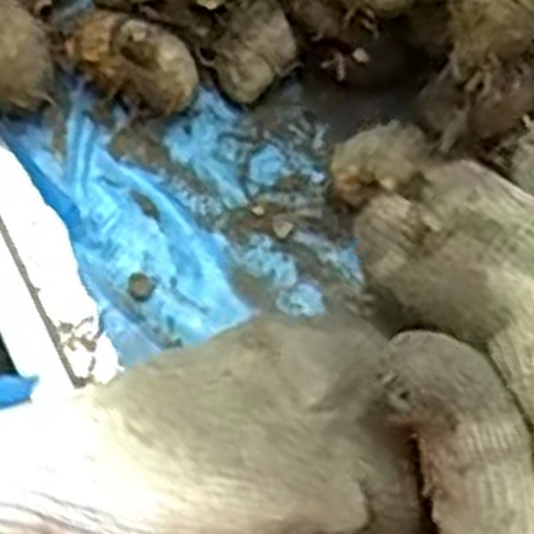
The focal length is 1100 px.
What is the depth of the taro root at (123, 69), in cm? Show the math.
Edge pixels: (66, 32), (198, 87)
Real size ≈ 7.0 cm
Size in the image = √((198 − 66)² + (87 − 32)²) = 143 px
Distance = focal length × real size ÷ size in the image = 1100 × 7.0 ÷ 143 = 53.8 cm
